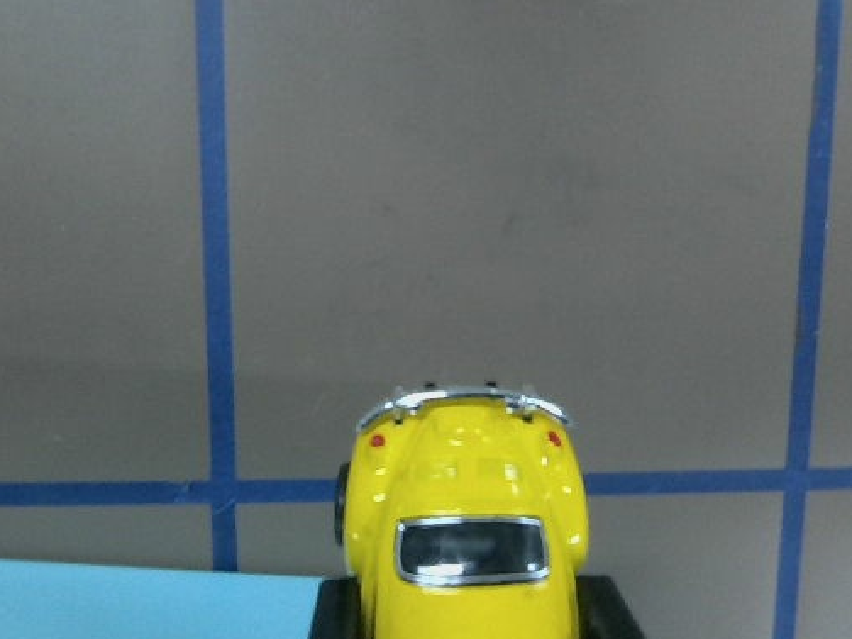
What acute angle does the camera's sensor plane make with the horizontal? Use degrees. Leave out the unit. 8
